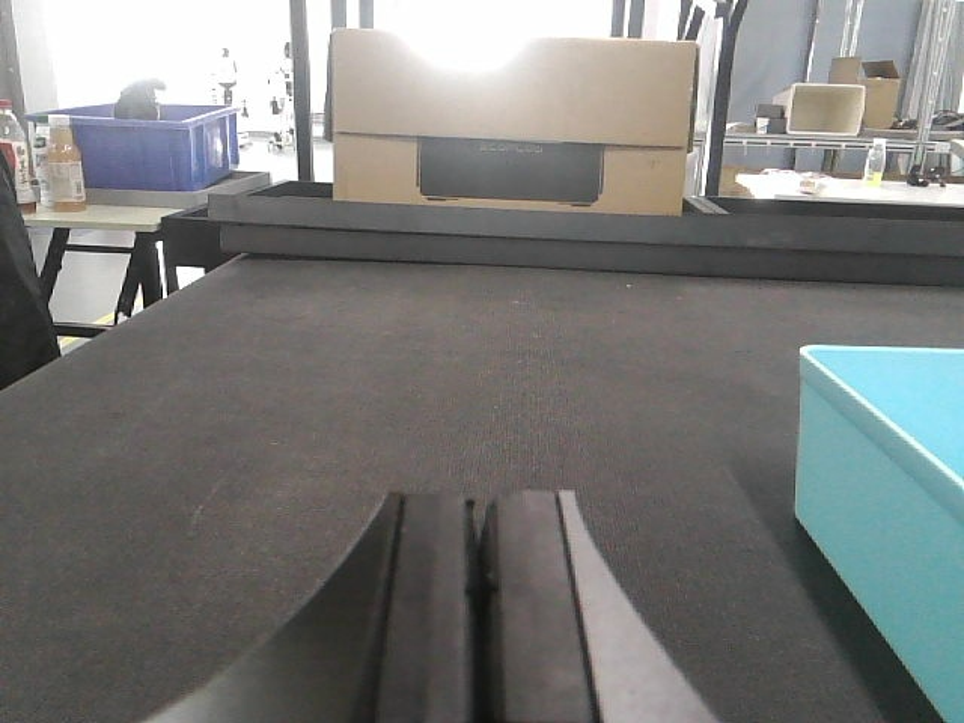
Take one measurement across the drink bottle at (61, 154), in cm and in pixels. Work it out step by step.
True size ≈ 20.3 cm
Edges: (57, 115), (67, 209)
Size in pixels = √((67 − 57)² + (209 − 115)²) = 95 px
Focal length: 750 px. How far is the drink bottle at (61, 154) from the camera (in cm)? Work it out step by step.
Distance from the camera = focal length × true size ÷ size in pixels = 750 × 20.3 ÷ 95 = 160.3 cm
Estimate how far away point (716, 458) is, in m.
0.515
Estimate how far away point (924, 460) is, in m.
0.299
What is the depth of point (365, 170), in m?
1.030
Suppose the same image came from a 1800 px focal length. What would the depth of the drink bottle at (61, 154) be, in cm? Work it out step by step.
Distance from the camera = focal length × true size ÷ size in pixels = 1800 × 20.3 ÷ 95 = 384.6 cm
